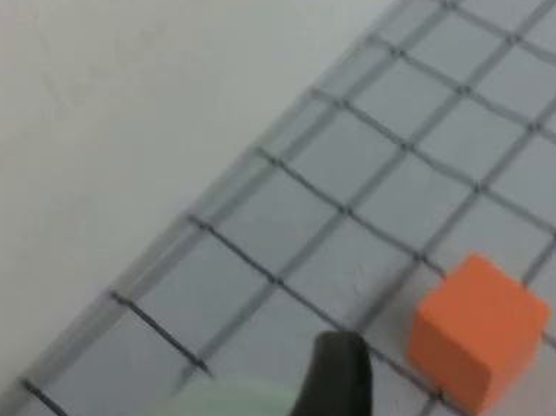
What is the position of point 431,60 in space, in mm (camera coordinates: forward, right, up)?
(576, 101, 97)

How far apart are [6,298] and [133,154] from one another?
8.8 centimetres

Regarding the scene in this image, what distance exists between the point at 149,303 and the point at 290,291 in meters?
0.073

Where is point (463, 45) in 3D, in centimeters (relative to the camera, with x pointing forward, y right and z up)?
(58.6, 12.4, 10.9)

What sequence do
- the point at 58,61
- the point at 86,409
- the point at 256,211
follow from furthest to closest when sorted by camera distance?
the point at 256,211, the point at 86,409, the point at 58,61

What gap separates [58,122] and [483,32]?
0.328m

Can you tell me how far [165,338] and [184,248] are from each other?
56 mm

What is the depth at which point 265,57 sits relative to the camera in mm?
479

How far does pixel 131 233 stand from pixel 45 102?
4.40 inches

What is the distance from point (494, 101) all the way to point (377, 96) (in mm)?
73

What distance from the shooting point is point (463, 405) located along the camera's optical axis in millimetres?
408

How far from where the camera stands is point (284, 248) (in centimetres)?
47.8

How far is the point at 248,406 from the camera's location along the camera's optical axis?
220 mm

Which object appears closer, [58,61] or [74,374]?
[58,61]

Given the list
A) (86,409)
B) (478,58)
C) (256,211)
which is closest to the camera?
(86,409)

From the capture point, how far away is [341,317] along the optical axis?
0.446 metres

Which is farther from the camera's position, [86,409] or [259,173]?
[259,173]

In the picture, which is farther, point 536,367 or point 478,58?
point 478,58

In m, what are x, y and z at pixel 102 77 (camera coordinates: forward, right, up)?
(0.383, -0.076, 0.056)

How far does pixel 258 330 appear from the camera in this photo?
444 mm

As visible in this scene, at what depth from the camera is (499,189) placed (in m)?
0.504

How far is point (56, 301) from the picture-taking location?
1.427 ft

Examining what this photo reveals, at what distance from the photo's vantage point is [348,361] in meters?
0.103
